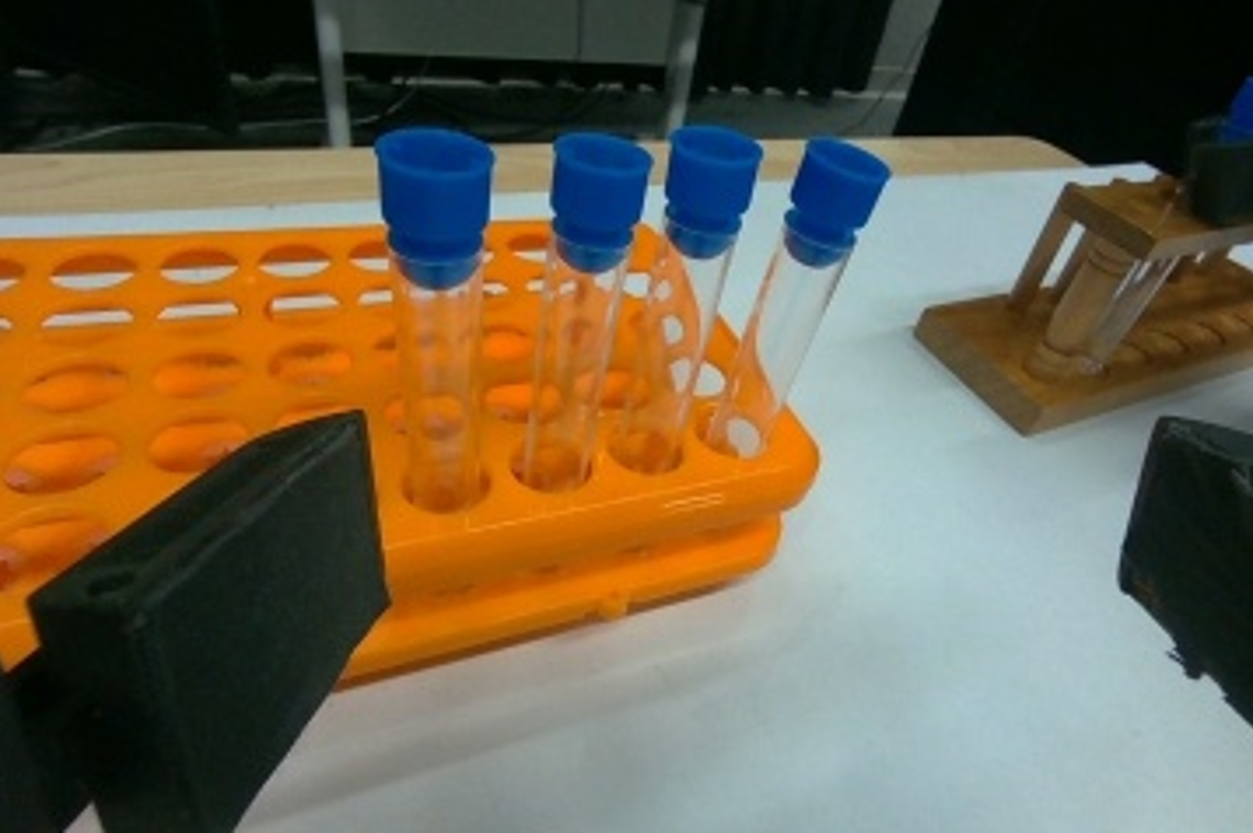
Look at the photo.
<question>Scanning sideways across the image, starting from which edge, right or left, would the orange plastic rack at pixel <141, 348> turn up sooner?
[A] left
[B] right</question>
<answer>A</answer>
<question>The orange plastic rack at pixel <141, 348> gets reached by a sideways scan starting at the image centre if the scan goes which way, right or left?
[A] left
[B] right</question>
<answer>A</answer>
